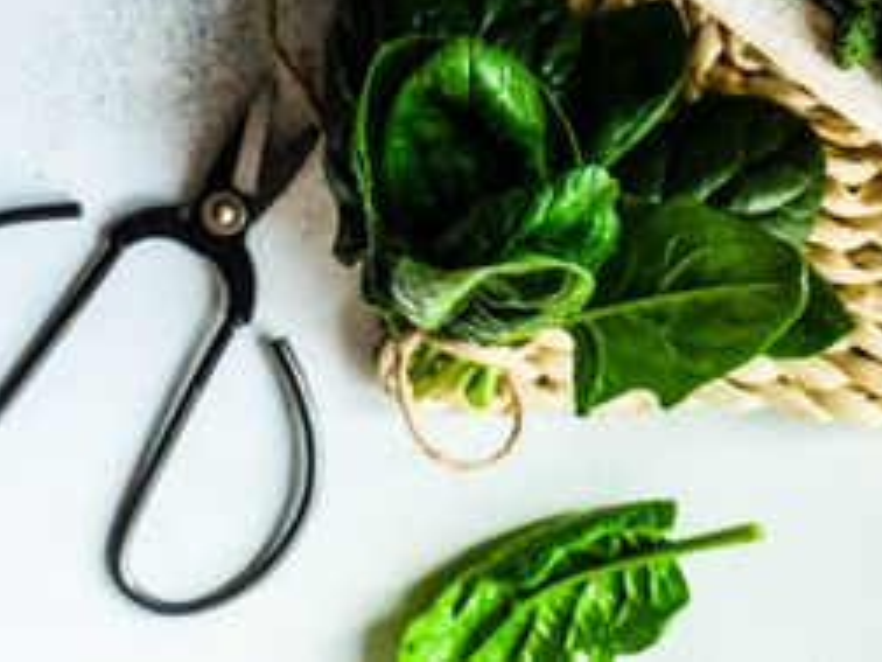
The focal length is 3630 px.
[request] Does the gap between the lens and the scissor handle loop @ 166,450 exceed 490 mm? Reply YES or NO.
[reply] YES.
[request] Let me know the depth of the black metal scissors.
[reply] It's 1111 mm away.
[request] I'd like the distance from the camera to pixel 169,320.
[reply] Pixel 169,320 sits about 1125 mm away.
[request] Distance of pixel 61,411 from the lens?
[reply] I'd estimate 1127 mm.
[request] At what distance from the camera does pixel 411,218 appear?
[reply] The camera is 1019 mm from pixel 411,218.
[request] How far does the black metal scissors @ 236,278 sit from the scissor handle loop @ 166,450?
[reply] It comes to 60 mm.
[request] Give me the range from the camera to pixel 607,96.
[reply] 1052 mm or so.
